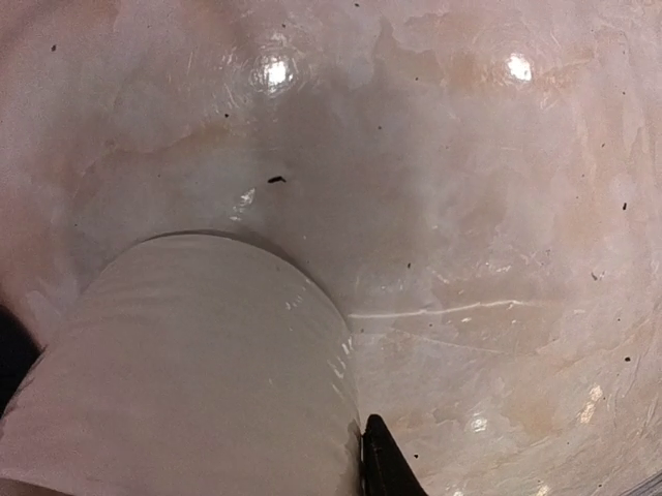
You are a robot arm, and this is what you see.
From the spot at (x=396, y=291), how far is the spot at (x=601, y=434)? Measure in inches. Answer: About 8.0 inches
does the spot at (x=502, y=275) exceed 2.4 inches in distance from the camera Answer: Yep
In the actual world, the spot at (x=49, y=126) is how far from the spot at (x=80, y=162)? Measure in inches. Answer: About 0.7 inches
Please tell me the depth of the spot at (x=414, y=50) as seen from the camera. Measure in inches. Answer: About 3.7 inches
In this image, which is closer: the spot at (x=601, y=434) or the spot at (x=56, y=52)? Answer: The spot at (x=56, y=52)
